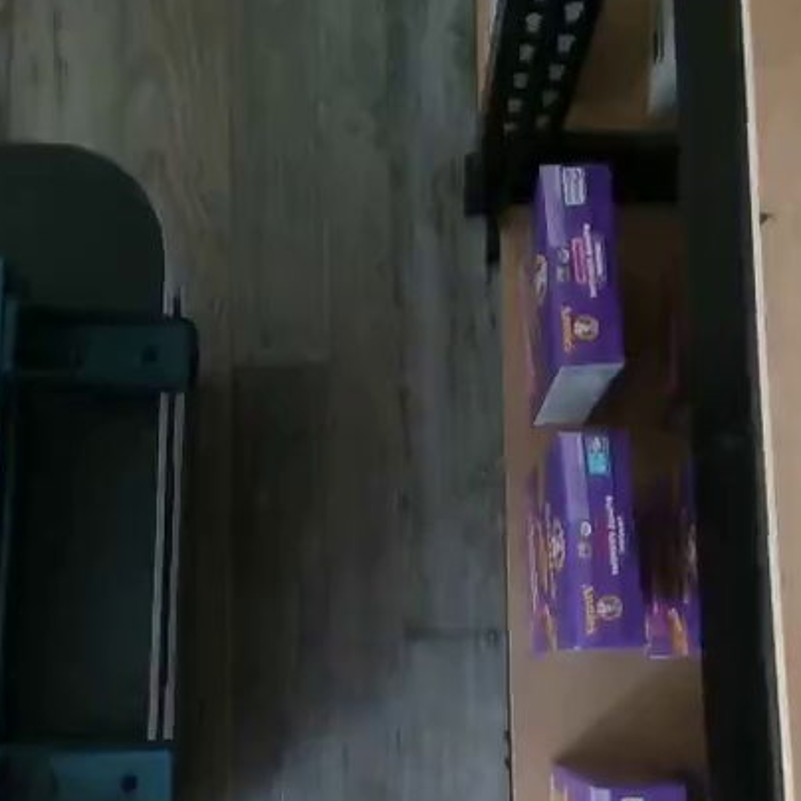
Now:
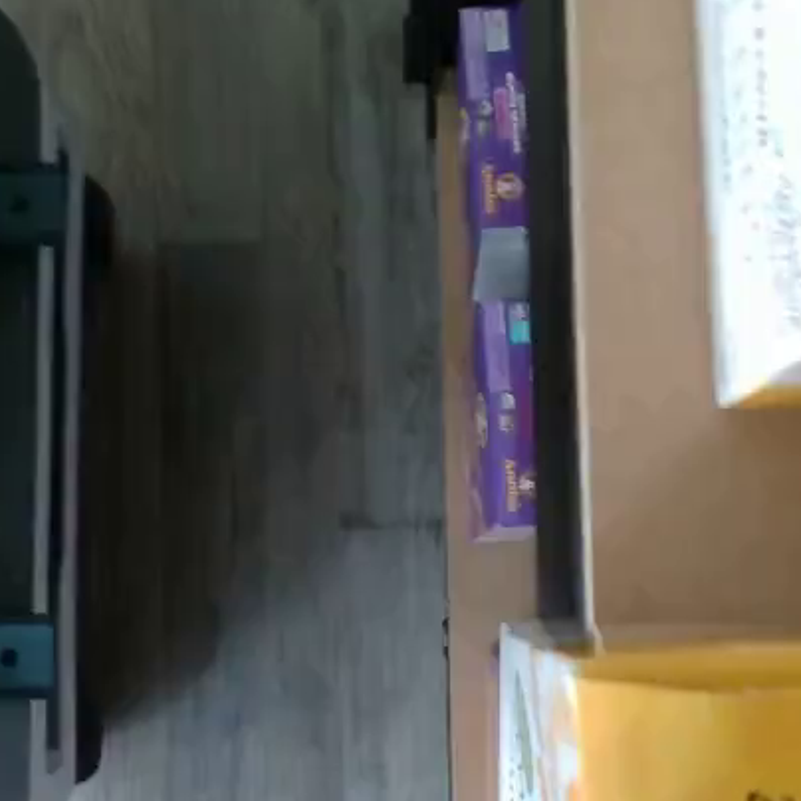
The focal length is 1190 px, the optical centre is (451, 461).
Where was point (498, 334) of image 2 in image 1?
[577, 465]
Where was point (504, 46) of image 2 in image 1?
[581, 200]
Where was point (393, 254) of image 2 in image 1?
[454, 377]
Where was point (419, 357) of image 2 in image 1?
[479, 475]
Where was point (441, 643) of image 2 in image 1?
[502, 753]
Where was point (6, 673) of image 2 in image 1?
[127, 798]
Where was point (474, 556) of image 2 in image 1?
[539, 669]
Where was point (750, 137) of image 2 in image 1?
out of view
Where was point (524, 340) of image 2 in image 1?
[601, 471]
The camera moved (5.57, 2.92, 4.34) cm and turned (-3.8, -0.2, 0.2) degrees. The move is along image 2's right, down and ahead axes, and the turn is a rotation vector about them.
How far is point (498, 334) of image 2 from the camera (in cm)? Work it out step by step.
In image 1: (577, 465)
Lens distortion: small
Corrected for the turn = (577, 465) rotated by (3.8, 0.2, -0.2) degrees = (581, 386)
Disparity in x = 581 − 498 = 83 px
Pixels from centre = 581 − 451 = 130 px
Depth = (focal length × move right − pixels from centre × move ahead) / disparity = (1190 × 5.57 − 130 × 4.34) / 83 = (6628.3 − 564.2) / 83 = 6064.1 / 83 = 73.1 cm
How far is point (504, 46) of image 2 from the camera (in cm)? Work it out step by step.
In image 1: (581, 200)
Lens distortion: small
Corrected for the turn = (581, 200) rotated by (3.8, 0.2, -0.2) degrees = (586, 115)
Disparity in x = 586 − 504 = 82 px
Pixels from centre = 586 − 451 = 135 px
Depth = (focal length × move right − pixels from centre × move ahead) / disparity = (1190 × 5.57 − 135 × 4.34) / 82 = (6628.3 − 585.9) / 82 = 6042.4 / 82 = 73.7 cm
